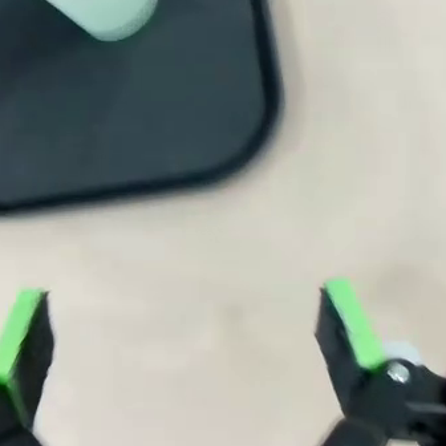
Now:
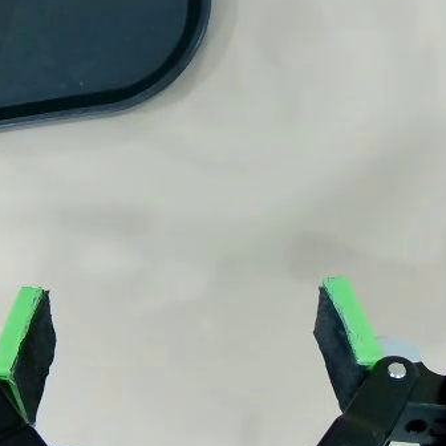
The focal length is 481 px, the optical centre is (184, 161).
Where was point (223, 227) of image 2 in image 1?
[292, 289]
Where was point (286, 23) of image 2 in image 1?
[340, 112]
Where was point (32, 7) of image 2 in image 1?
[124, 104]
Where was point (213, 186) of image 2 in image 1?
[282, 254]
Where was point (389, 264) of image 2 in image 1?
[439, 314]
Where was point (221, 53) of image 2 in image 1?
[286, 141]
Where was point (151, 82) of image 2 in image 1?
[229, 166]
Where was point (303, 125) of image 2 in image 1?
[358, 198]
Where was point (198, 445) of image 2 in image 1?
out of view
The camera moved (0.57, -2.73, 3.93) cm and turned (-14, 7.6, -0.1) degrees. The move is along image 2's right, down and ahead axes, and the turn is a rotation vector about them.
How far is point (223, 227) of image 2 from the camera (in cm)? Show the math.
Same point in image 1: (292, 289)
Lens distortion: too large to triangulate
Depth ≈ 24.1 cm
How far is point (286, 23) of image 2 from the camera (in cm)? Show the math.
Same point in image 1: (340, 112)
Lens distortion: too large to triangulate
Depth ≈ 23.8 cm
